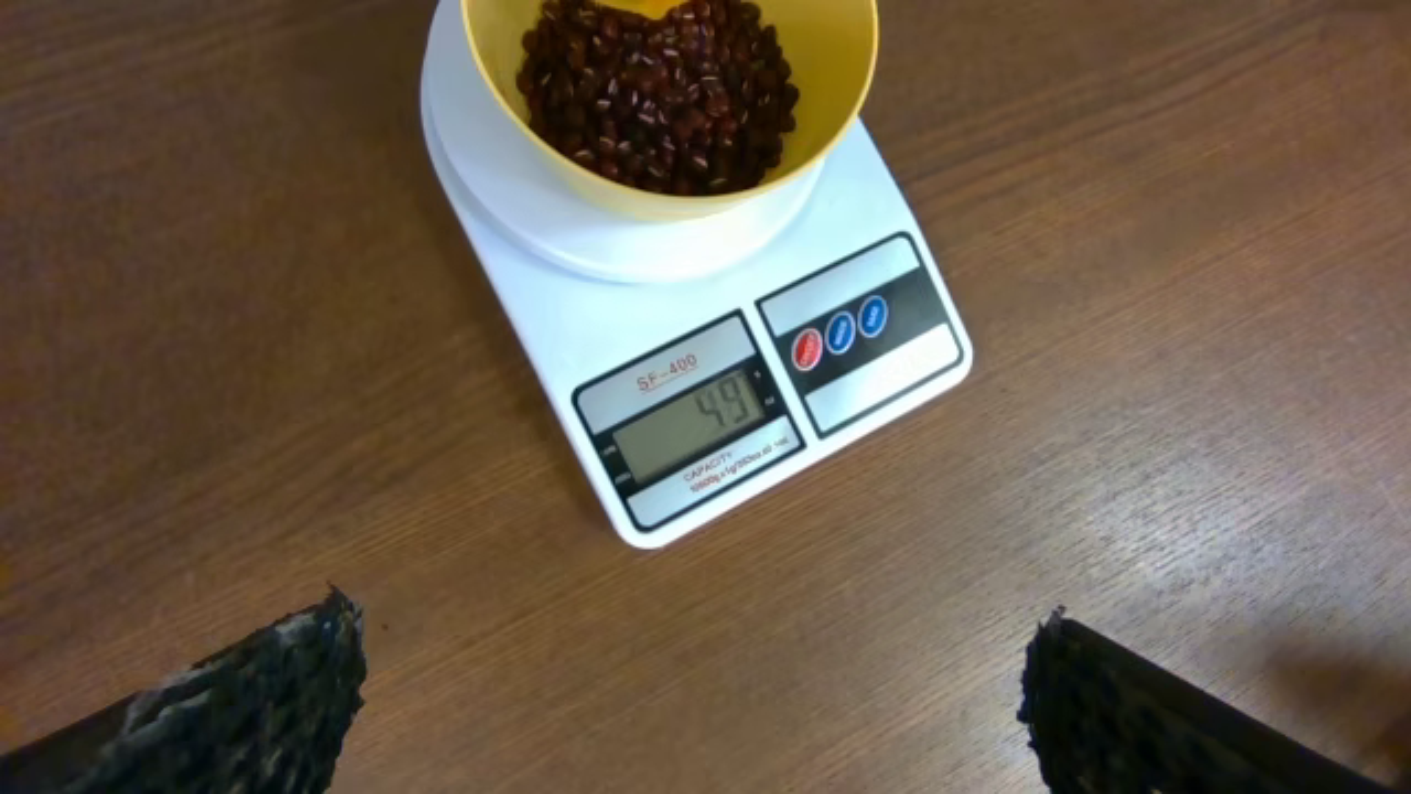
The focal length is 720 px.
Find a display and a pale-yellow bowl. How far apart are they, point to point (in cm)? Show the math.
Display: at (713, 411), depth ≈ 25.4 cm
Pale-yellow bowl: at (816, 56), depth ≈ 23.7 cm
Difference across the image ≈ 12.3 cm
Depth difference = 25.4 − 23.7 = 1.7 cm
Straight-line distance = √(difference across the image² + depth difference²) = √(12.3² + 1.7²) = 12.4 cm
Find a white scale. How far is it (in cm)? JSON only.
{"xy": [737, 334], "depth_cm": 25.7}
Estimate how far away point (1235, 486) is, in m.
0.30
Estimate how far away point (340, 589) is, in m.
0.24
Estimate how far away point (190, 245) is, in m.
0.25
